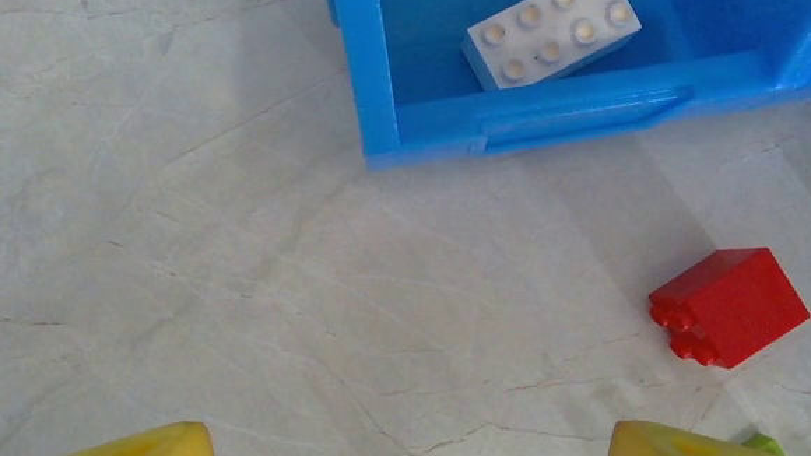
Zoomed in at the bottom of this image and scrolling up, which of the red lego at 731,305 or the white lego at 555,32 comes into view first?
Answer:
the red lego
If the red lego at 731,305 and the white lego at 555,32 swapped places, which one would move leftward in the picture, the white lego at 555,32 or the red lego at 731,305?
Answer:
the red lego
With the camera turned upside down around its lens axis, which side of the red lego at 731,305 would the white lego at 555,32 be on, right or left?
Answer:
right
